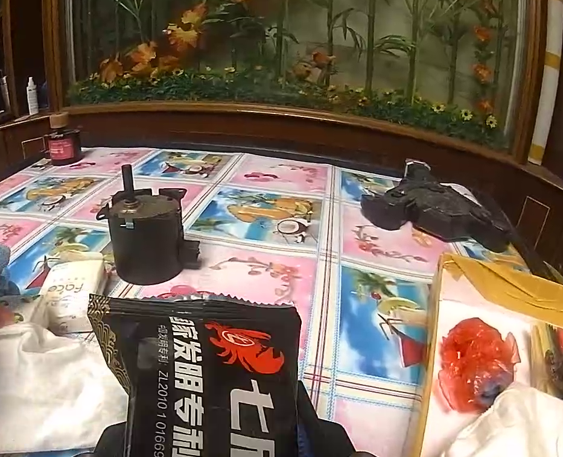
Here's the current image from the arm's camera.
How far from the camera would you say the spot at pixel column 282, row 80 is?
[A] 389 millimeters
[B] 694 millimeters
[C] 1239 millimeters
C
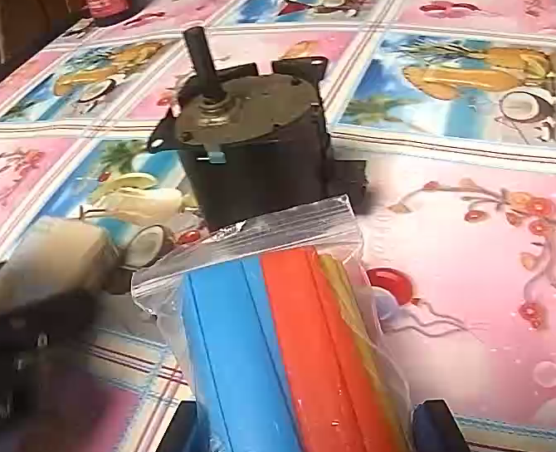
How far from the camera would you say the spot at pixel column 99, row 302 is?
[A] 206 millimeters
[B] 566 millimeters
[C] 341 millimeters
A
